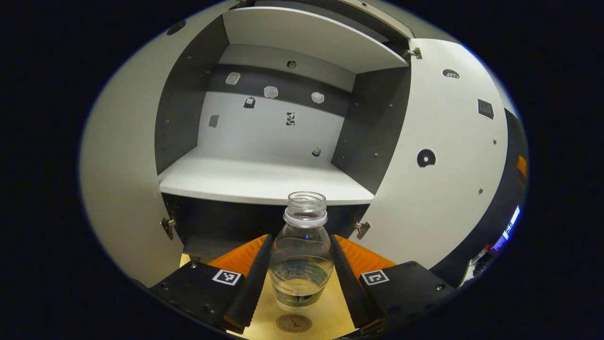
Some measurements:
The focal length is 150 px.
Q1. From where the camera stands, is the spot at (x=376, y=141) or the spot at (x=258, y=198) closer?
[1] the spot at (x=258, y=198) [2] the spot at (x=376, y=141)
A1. 1

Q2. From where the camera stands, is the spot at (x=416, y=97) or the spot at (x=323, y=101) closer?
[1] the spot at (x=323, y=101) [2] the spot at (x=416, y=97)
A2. 2

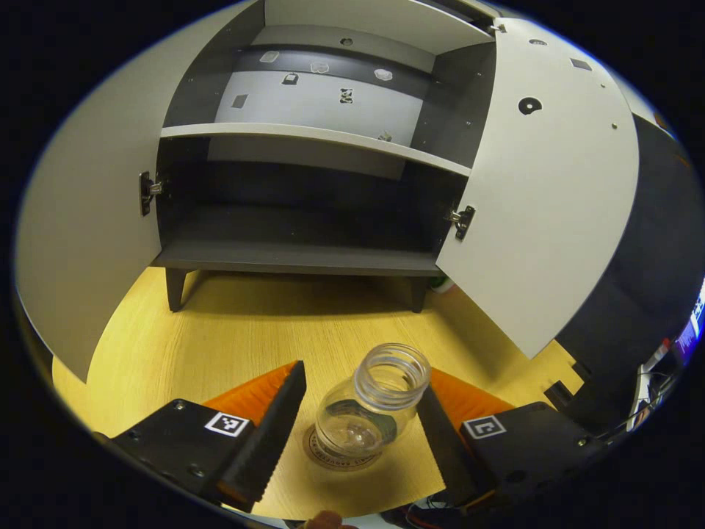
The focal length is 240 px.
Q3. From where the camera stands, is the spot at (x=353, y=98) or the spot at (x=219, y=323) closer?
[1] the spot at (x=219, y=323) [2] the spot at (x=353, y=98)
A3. 1

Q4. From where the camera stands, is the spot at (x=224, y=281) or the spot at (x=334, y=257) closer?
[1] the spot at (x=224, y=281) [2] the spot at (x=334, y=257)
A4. 2

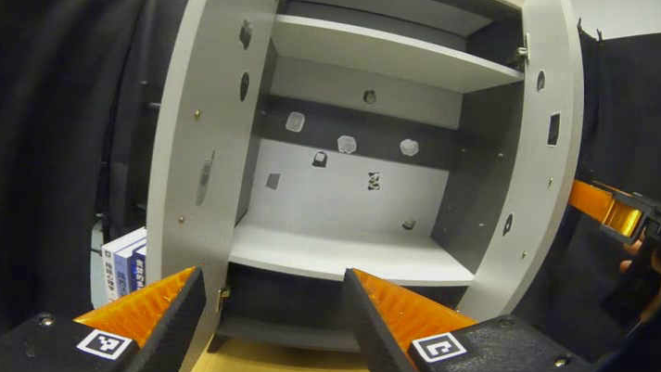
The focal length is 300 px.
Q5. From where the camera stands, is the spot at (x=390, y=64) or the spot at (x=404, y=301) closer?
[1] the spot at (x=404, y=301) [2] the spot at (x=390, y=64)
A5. 1

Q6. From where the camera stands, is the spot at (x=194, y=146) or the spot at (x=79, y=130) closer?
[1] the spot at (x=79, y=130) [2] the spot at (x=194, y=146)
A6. 2

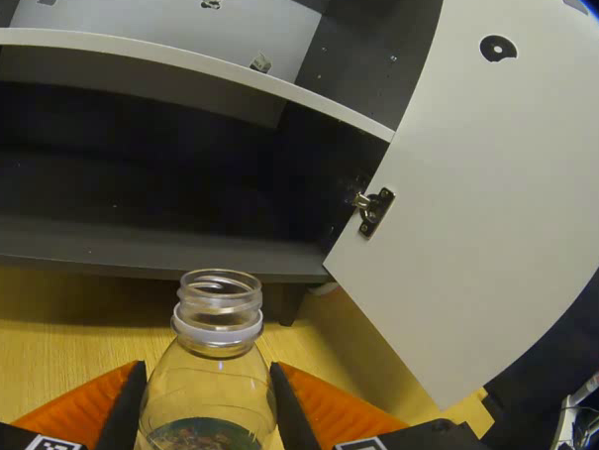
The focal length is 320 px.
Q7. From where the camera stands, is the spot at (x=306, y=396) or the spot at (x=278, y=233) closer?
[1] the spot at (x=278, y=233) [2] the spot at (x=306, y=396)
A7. 2

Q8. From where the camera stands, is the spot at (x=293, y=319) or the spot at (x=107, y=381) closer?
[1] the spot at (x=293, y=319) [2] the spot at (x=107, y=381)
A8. 2

